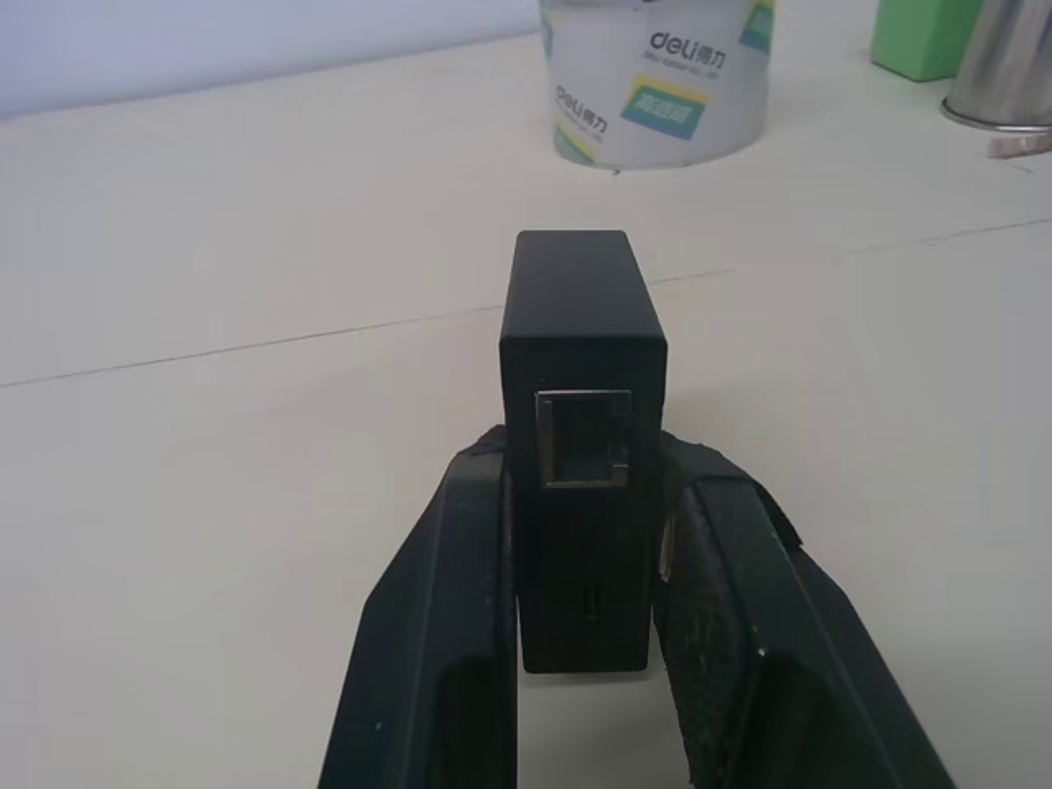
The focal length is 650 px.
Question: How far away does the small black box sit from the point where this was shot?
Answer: About 8.0 cm.

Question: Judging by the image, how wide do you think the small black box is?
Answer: About 1.9 cm.

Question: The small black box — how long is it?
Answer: About 7.0 cm.

